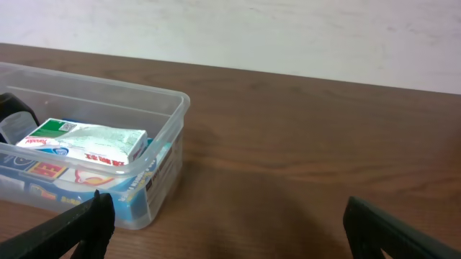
Operator: How much left-right adjustment before the fingers are lined up with the container seen at (50,180) in metres?
Robot: 0.172 metres left
Operator: how far do I still have to push forward to be even with the container seen at (50,180)
Use metres.
Robot: Roughly 0.109 metres
